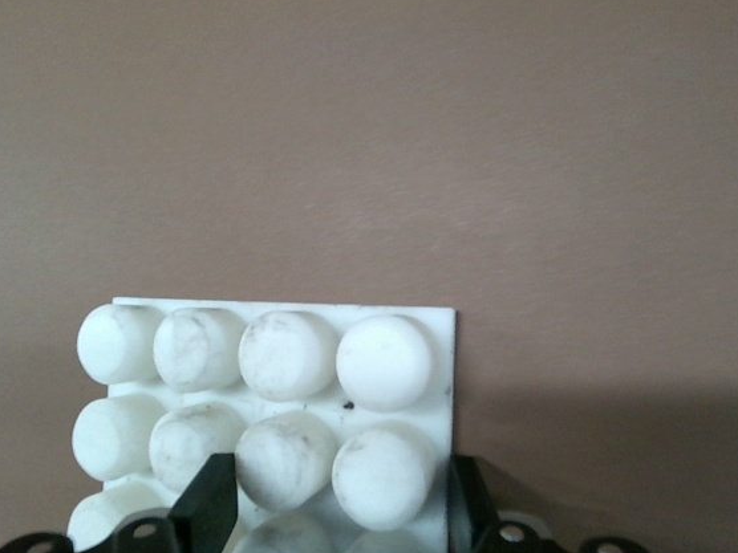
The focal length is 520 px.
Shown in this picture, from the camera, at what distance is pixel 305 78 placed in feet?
0.598

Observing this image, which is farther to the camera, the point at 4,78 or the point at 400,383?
the point at 4,78

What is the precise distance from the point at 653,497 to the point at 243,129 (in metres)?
0.177

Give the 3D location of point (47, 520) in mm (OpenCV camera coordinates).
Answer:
(-131, 100, 207)

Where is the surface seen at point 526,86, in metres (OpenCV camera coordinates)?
(0.048, -0.058, 0.157)

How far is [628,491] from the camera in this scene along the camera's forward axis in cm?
13.9

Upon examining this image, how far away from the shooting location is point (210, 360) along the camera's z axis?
0.164 metres

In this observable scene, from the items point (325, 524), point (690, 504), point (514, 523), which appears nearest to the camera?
point (514, 523)

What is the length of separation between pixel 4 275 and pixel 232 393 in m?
0.130

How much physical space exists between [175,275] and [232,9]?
102 millimetres

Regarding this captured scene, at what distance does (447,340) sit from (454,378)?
15 mm

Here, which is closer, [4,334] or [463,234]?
[463,234]

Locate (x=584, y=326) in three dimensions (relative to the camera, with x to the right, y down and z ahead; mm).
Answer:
(62, 15, 146)

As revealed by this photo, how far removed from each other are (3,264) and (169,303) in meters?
0.097

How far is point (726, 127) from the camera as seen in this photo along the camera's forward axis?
0.458ft

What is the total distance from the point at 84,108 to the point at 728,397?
0.252 meters

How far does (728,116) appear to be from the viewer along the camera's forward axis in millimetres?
140

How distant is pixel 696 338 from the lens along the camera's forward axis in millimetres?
138

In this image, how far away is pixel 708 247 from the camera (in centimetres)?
13.8

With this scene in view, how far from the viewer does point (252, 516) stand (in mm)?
166

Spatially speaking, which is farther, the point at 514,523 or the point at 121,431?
the point at 121,431

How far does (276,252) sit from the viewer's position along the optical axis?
0.592 feet

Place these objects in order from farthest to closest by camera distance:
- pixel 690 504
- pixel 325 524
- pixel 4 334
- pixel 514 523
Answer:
pixel 4 334 > pixel 325 524 > pixel 690 504 > pixel 514 523
